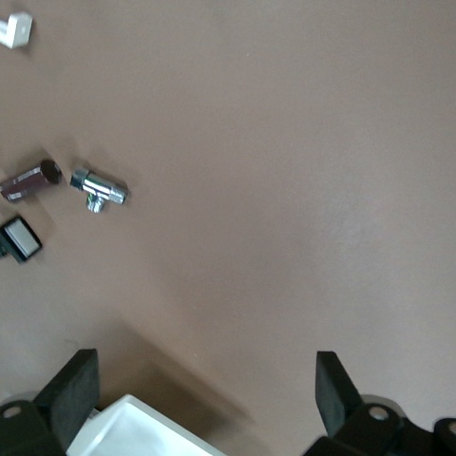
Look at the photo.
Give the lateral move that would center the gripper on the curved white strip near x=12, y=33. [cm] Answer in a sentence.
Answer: Measured sideways from the fingers, the position of the curved white strip near x=12, y=33 is 18.5 centimetres to the left.
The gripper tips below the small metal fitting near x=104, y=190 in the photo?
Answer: Yes.
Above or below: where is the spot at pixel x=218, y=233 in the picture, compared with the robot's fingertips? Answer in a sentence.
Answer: The spot at pixel x=218, y=233 appears above the robot's fingertips in the picture.
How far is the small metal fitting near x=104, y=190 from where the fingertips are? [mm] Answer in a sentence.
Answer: The small metal fitting near x=104, y=190 lies roughly 284 millimetres from the fingertips.
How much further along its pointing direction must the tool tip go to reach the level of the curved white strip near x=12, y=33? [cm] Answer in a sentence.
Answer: Looking down the gripper's axis, the fingertips are behind the curved white strip near x=12, y=33 by 18.3 centimetres.
